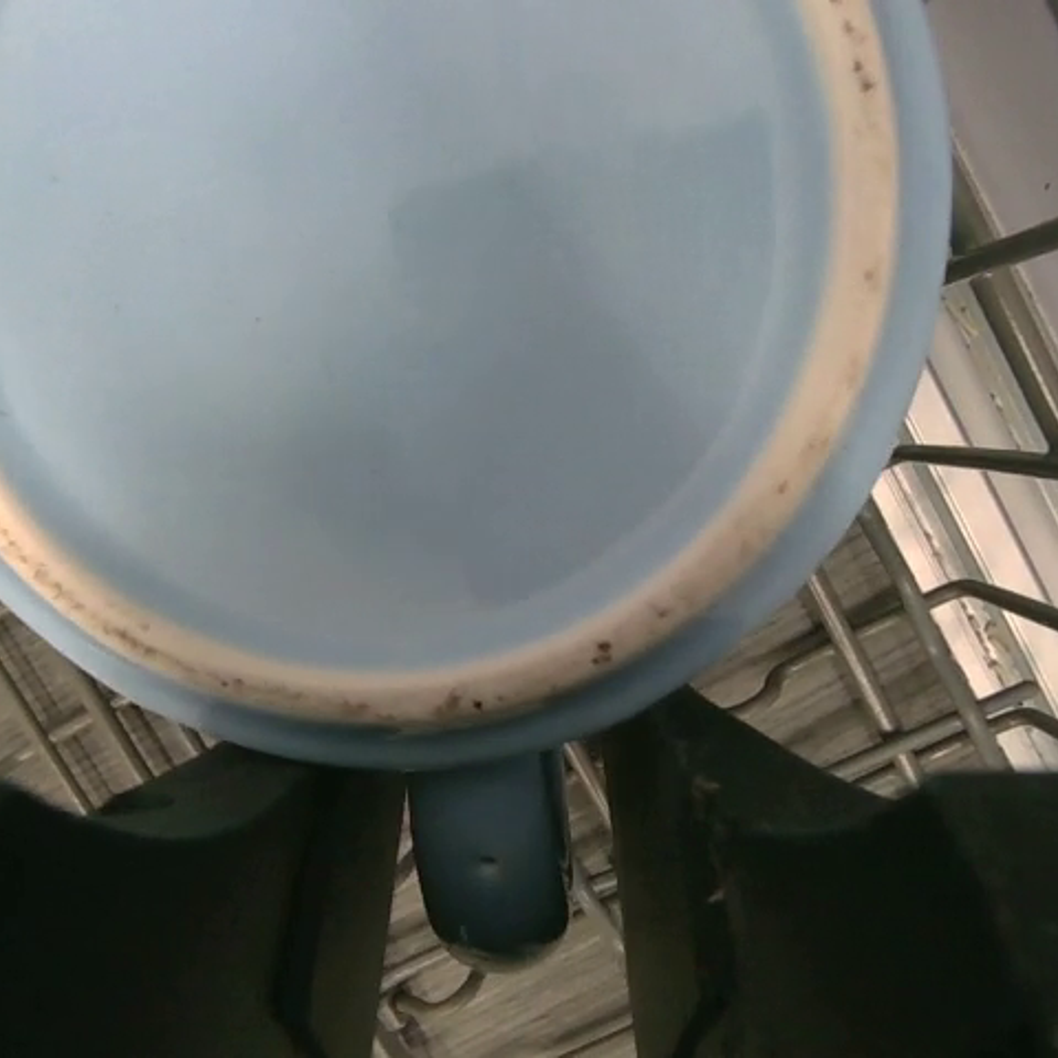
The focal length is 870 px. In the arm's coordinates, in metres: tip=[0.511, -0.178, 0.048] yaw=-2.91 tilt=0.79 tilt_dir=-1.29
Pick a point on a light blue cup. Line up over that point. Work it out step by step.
Light blue cup: at (375, 333)
Going straight down, the gripper lands at: (504, 642)
Gap right in the image ≈ -0.006 m
Gap up in the image ≈ 0.041 m
Image right, in the arm's axes = (cos(yaw), sin(yaw)) = (cos(-2.91), sin(-2.91)) = (-0.973, -0.230)
Image up, in the arm's axes = (-sin(yaw), cos(yaw)) = (0.230, -0.973)
Move = gap right × image right + gap up × image up = -0.006 × (-0.973, -0.230) + 0.041 × (0.230, -0.973) = (0.015, -0.039) m
Target = tip + move = (0.511, -0.178) + (0.015, -0.039) = (0.526, -0.217) m
Distance to move = √(0.015² + (-0.039)²) = 0.042 m
Lined up to begin with (within 0.02 m)? 0.042 ≥ 0.02, so no
